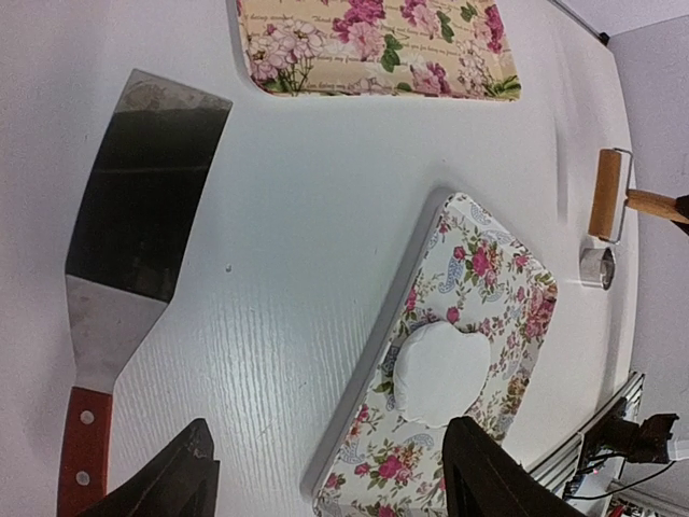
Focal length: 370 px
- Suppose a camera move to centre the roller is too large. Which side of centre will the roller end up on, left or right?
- left
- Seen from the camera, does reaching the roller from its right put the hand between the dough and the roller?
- no
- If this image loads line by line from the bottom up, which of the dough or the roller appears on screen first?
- the dough
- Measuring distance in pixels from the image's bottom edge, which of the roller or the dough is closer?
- the dough
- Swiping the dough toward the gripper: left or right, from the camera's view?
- left
